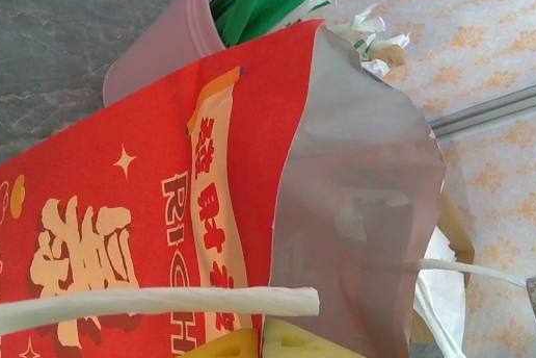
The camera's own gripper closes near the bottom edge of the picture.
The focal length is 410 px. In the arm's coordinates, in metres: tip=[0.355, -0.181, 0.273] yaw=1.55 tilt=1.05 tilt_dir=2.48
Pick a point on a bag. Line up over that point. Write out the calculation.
Bag: at (164, 190)
Where the gripper would land: (105, 337)
Gap right in the image ~ -0.003 m
Gap up in the image ~ 0.047 m
Image right, in the arm's axes = (cos(yaw), sin(yaw)) = (cos(1.55), sin(1.55)) = (0.021, 1.000)
Image up, in the arm's axes = (-sin(yaw), cos(yaw)) = (-1.000, 0.021)
Move = gap right * image right + gap up * image up = -0.003 * (0.021, 1.000) + 0.047 * (-1.000, 0.021) = (-0.047, -0.002) m
Goal = tip + move = (0.355, -0.181) + (-0.047, -0.002) = (0.308, -0.183) m
Length of the move = sqrt((-0.047)**2 + (-0.002)**2) = 0.047 m
Lined up before moving (within 0.02 m)? 0.047 >= 0.02, so no
